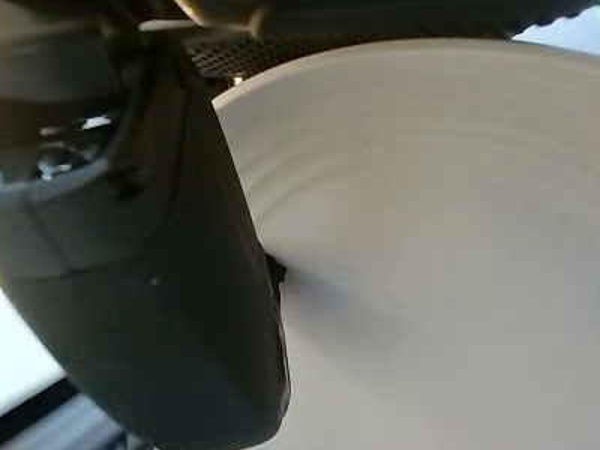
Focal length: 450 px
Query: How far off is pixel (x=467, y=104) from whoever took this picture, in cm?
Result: approx. 10.6 cm
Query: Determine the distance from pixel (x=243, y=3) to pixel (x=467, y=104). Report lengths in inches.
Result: approx. 2.5 in
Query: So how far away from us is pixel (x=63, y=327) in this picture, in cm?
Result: approx. 7.7 cm
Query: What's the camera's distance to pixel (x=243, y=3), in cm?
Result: approx. 6.3 cm
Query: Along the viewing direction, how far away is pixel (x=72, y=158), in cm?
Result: approx. 6.3 cm
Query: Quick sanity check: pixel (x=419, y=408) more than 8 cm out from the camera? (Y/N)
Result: Y
